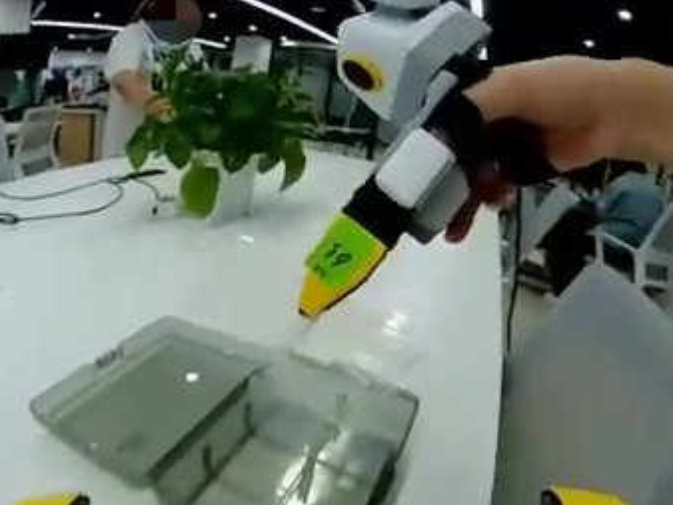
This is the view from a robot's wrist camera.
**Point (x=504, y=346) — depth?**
About 0.5 metres from the camera.

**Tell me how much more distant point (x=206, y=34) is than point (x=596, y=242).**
Approximately 2.8 metres.

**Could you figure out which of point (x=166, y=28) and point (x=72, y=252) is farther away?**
The more distant is point (x=166, y=28).

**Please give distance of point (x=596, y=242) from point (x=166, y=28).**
My estimate is 2.6 metres.

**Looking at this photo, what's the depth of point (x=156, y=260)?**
About 0.5 metres.

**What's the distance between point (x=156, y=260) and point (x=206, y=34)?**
5.7 metres or so.

